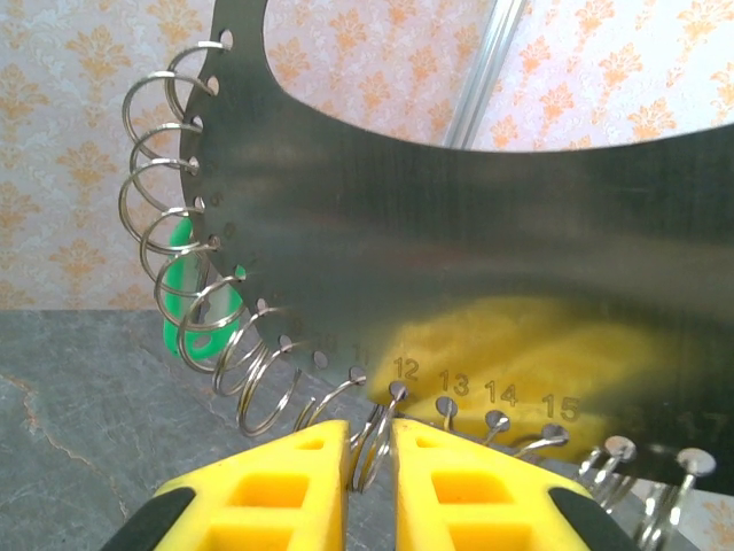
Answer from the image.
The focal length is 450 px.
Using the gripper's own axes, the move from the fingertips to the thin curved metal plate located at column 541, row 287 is 2.9 cm to the right, 3.6 cm up and 0.1 cm forward.
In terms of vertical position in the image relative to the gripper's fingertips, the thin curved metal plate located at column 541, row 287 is further up.
